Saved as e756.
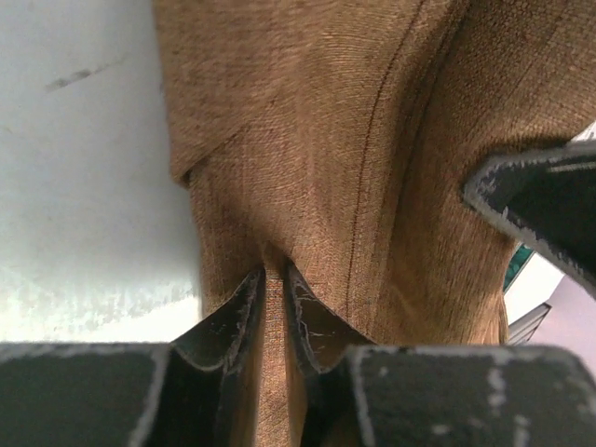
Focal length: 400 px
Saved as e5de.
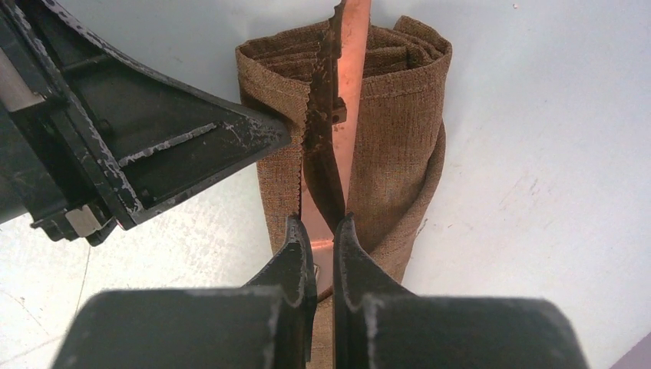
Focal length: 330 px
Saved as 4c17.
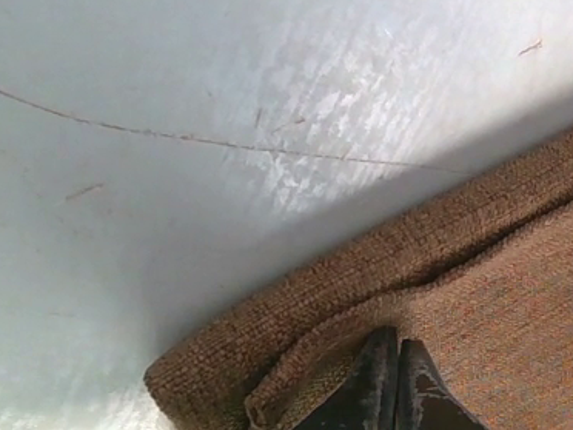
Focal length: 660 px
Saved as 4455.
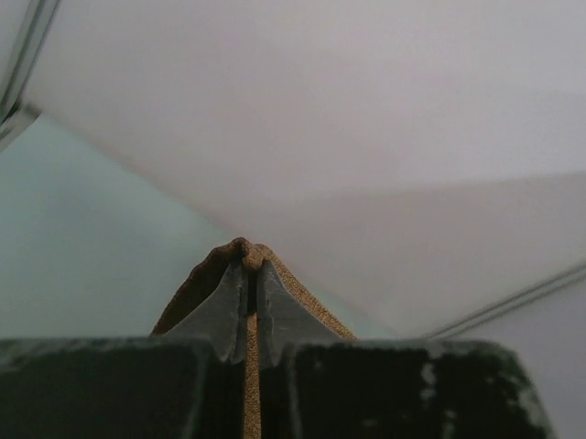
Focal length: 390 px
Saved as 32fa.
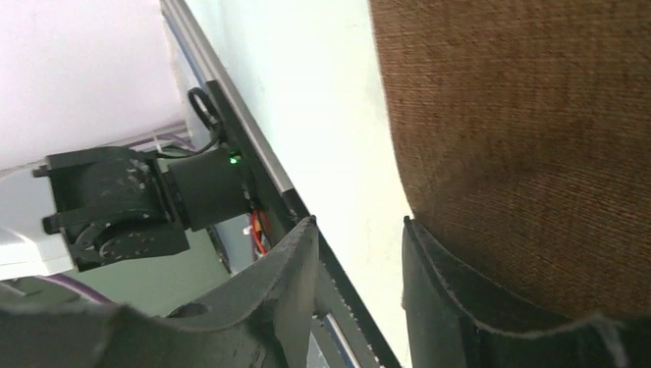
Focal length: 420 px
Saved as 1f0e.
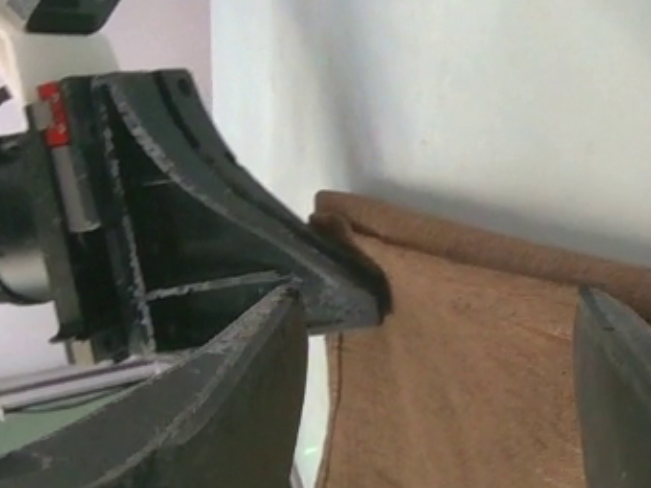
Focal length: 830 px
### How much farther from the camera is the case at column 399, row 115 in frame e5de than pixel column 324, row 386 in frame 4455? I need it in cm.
13.1 centimeters

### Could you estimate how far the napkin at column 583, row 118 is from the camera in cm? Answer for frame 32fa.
8.4 centimeters

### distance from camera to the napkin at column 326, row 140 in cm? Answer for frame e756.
12.8 centimeters

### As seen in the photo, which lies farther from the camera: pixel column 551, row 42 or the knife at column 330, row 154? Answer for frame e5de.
Pixel column 551, row 42

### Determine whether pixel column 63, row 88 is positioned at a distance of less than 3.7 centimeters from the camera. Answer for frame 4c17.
No

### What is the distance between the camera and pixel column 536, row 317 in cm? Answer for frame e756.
68.5 centimeters

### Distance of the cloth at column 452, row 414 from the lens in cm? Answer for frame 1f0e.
24.2 centimeters

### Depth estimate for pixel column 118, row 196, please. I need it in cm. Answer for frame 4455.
74.8 centimeters

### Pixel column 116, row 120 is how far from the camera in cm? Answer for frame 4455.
74.3 centimeters

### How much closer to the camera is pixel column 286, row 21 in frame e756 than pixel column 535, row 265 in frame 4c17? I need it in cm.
6.3 centimeters

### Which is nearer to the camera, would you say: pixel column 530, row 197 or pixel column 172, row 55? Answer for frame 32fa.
Pixel column 530, row 197

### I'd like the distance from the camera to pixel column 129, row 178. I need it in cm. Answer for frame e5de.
13.2 centimeters

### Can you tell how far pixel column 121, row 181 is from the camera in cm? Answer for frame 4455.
77.6 centimeters

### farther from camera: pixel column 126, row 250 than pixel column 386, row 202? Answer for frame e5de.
Yes

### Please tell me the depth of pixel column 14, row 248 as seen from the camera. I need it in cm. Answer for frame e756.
9.1 centimeters

